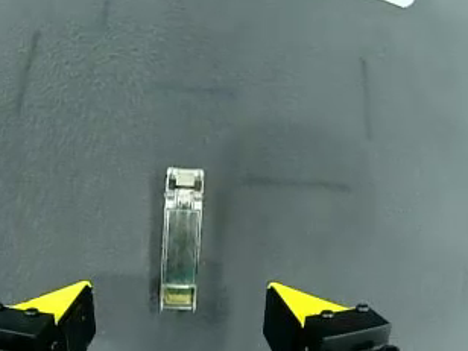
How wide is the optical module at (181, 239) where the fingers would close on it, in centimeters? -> ~1.6 centimeters
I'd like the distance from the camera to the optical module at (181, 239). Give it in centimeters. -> ~12.6 centimeters
